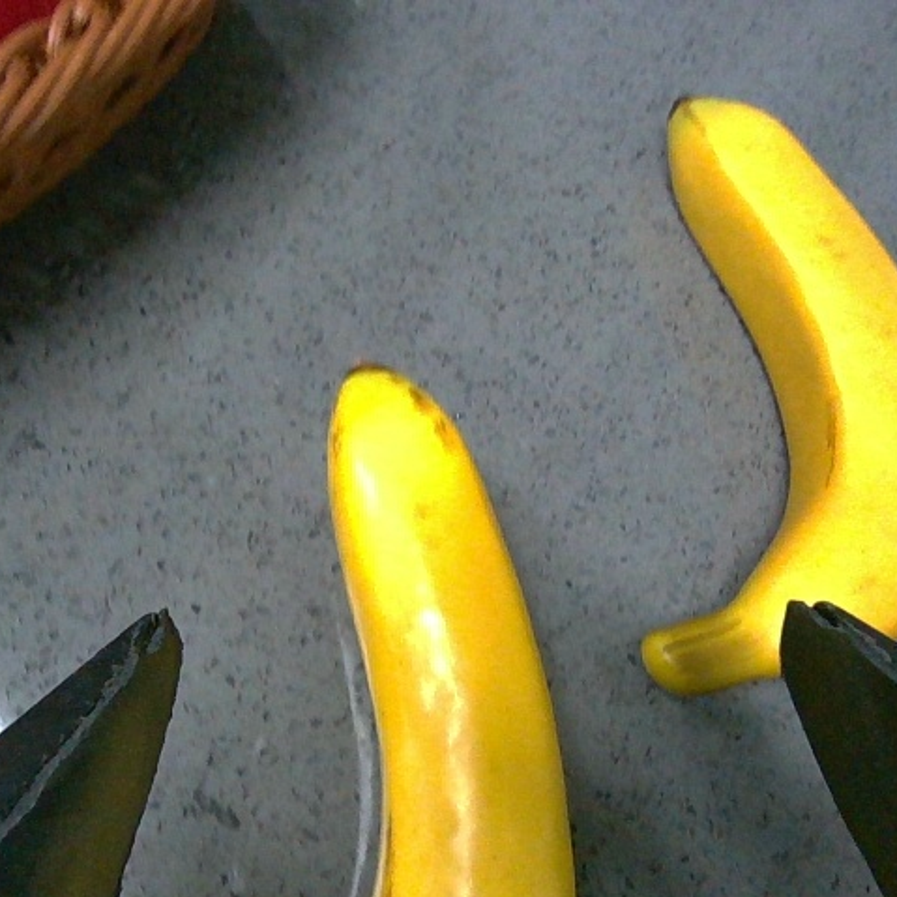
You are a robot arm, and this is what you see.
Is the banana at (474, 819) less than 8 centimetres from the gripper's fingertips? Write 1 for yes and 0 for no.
1
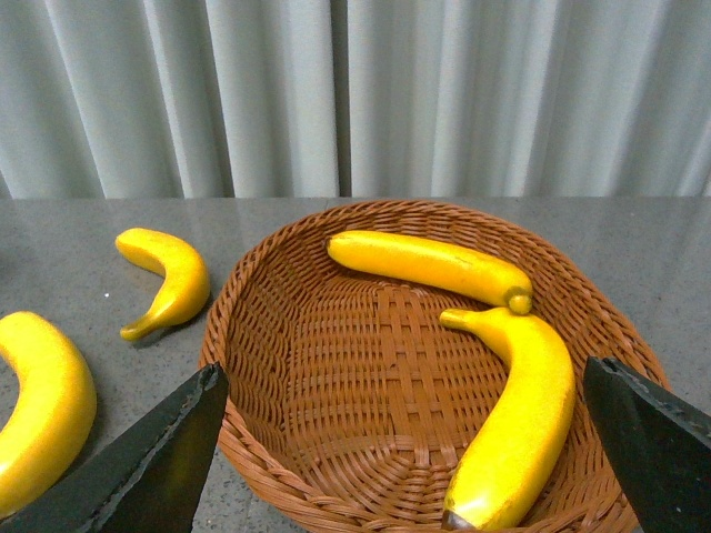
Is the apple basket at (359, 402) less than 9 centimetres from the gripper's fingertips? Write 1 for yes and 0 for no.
0
